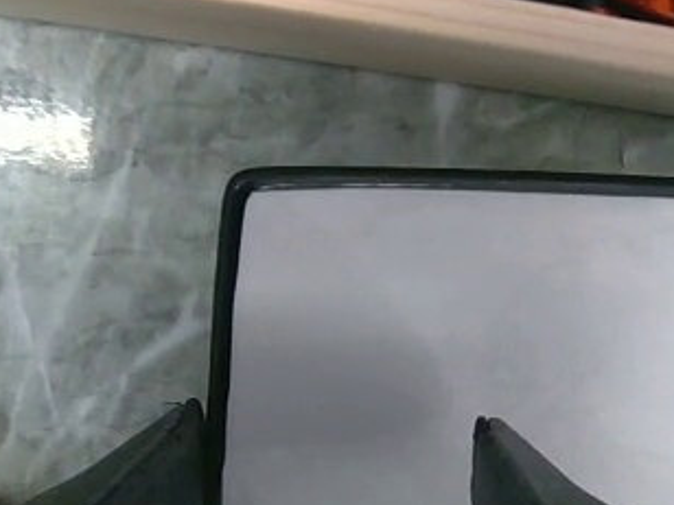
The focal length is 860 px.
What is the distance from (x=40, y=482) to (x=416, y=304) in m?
0.083

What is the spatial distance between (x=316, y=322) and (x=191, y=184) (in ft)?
0.119

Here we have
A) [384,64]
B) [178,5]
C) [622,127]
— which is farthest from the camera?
[622,127]

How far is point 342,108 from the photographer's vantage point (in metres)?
0.174

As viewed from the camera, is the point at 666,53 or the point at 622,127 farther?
the point at 622,127

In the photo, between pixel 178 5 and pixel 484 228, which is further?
pixel 484 228

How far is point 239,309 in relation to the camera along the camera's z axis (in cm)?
16.2

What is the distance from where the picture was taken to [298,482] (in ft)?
0.545

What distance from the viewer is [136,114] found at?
16.7cm

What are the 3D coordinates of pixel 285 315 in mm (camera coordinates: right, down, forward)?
(-10, 12, 164)

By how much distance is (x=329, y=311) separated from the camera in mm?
165

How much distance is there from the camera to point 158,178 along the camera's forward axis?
0.554 ft

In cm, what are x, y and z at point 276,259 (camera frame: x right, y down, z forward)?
(-1.1, 0.1, 16.3)

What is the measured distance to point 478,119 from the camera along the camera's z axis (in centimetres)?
17.9

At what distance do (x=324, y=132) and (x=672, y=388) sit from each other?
0.091 m

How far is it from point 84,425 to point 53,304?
0.98 inches

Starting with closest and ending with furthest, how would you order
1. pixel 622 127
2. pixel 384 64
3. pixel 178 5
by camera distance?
pixel 178 5
pixel 384 64
pixel 622 127

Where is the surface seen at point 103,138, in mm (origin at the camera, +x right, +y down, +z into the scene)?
(-44, -21, 166)

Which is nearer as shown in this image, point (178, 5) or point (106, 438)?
point (178, 5)

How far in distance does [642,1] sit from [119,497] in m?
0.110

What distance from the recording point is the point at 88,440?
0.171 metres

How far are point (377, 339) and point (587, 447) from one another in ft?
0.171

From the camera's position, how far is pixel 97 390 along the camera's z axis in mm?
171
